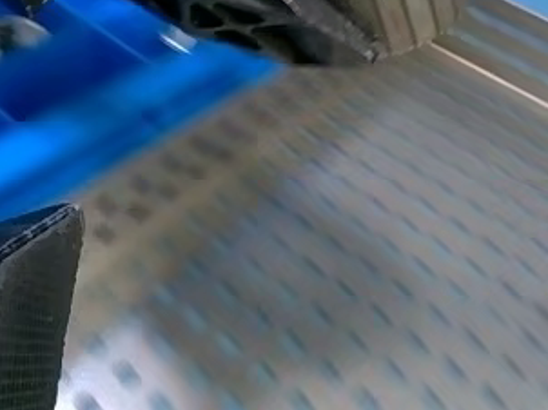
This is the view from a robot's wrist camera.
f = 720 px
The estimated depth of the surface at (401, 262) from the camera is twenty-eight centimetres.
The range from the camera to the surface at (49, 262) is nine centimetres.
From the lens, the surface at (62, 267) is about ten centimetres away.
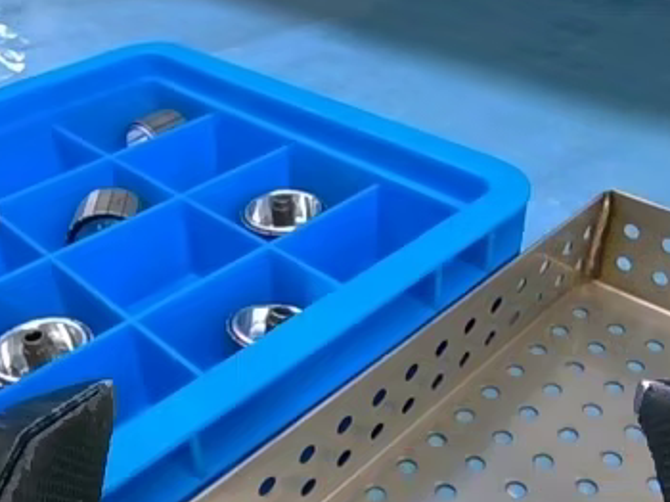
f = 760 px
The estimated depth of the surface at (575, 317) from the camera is twenty-nine centimetres.
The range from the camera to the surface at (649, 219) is twenty-eight centimetres.
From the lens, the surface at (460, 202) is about twenty-seven centimetres away.
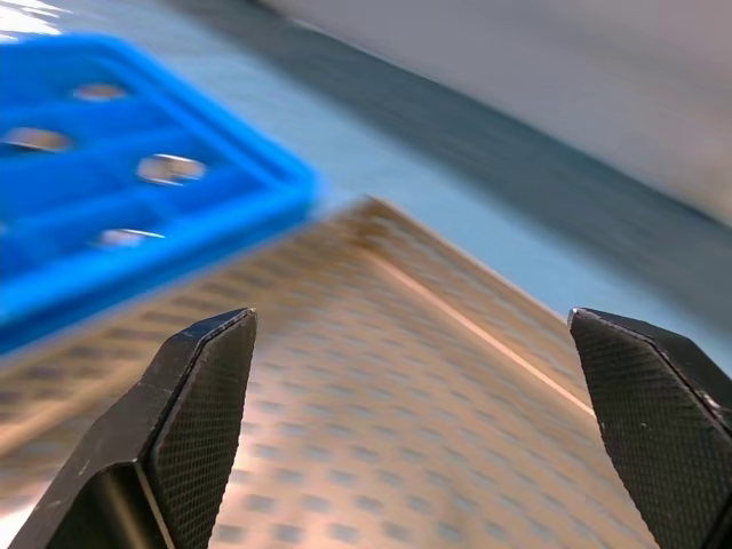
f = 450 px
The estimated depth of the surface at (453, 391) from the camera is twenty-three centimetres.
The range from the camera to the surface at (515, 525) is nineteen centimetres.
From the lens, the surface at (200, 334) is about eight centimetres away.
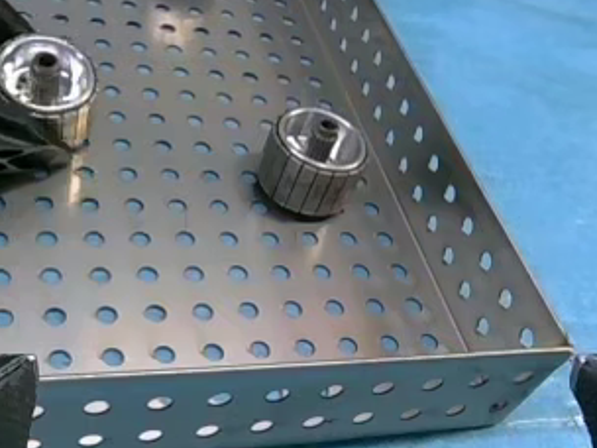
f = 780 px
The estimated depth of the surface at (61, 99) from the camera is twenty-five centimetres.
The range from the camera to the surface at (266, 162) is twenty-seven centimetres.
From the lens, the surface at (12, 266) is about twenty-two centimetres away.
